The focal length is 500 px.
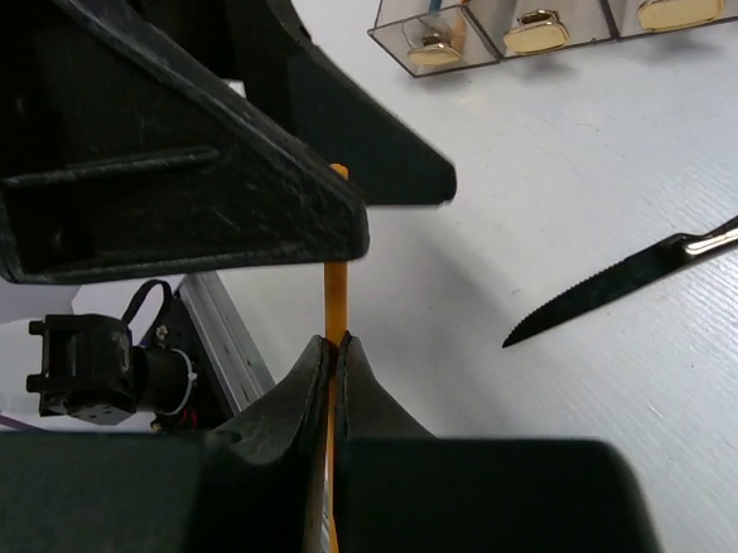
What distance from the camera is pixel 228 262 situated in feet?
0.353

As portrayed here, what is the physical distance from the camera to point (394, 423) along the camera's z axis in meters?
0.081

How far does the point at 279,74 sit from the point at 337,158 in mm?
35

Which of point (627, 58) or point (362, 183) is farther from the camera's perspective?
point (627, 58)

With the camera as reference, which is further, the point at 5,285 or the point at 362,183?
the point at 5,285

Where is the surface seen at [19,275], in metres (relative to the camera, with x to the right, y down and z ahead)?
(-0.080, 0.000, 0.111)

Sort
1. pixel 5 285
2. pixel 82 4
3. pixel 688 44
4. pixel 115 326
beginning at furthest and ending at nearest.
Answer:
pixel 5 285 → pixel 115 326 → pixel 688 44 → pixel 82 4

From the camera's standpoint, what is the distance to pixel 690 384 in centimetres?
25.5

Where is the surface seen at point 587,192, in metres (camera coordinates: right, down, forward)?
(0.136, -0.053, 0.312)

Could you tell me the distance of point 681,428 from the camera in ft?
0.829

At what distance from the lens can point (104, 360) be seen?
39.2 cm

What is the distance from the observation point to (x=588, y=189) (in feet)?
1.022

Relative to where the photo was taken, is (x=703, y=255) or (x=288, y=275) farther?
(x=288, y=275)

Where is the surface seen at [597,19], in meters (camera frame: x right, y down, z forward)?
(0.140, -0.157, 0.307)

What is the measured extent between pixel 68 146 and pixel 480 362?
27.1cm

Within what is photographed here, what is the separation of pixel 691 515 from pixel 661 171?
18.6 centimetres

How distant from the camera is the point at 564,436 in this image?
28.5 centimetres

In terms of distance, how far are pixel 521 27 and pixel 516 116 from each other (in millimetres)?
59

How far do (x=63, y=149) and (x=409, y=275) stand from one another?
0.931 ft

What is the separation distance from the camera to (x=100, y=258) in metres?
0.116

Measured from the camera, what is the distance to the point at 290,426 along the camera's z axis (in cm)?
7.9

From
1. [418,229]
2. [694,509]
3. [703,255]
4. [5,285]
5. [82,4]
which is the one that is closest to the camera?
[82,4]

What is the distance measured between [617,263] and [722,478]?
4.74 inches
